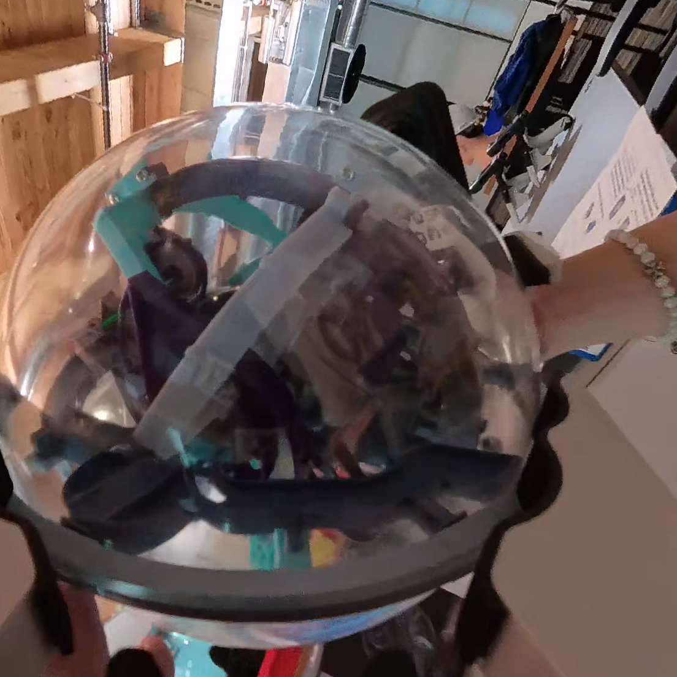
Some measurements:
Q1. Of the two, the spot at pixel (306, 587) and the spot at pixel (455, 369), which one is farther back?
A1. Looks like the spot at pixel (455, 369).

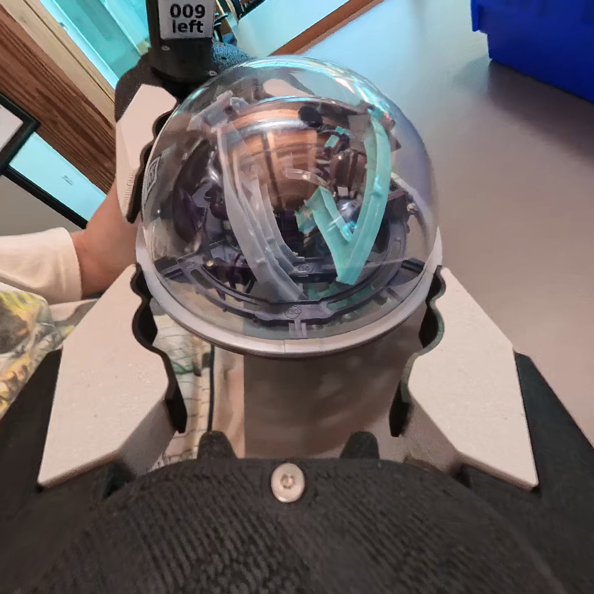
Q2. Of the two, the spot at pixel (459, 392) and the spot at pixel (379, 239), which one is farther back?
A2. Looks like the spot at pixel (379, 239).

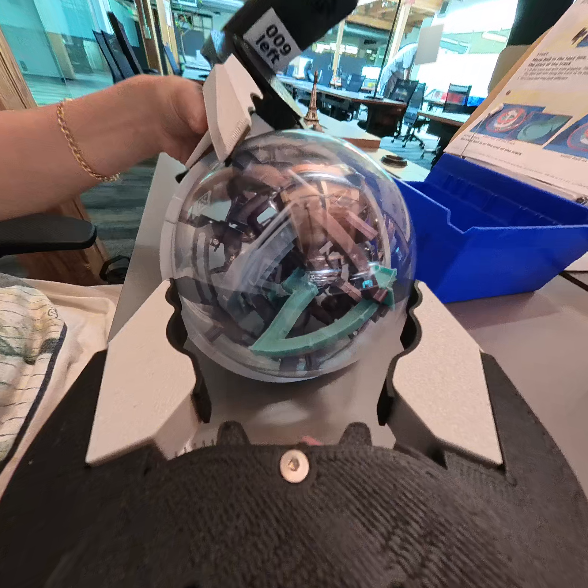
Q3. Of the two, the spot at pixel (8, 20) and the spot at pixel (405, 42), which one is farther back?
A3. Looks like the spot at pixel (405, 42).

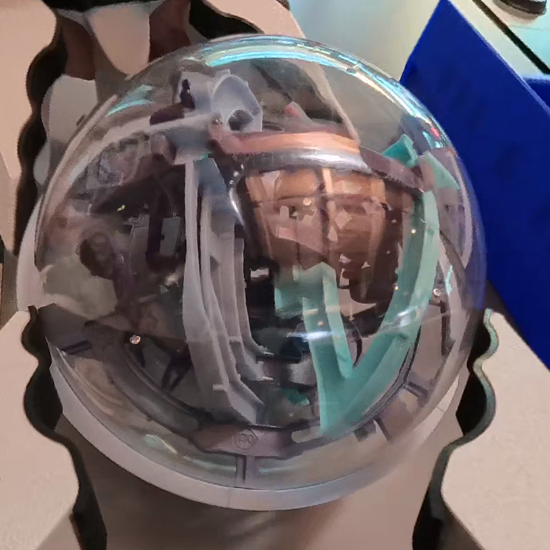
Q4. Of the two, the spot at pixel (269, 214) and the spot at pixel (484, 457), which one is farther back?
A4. Looks like the spot at pixel (269, 214).

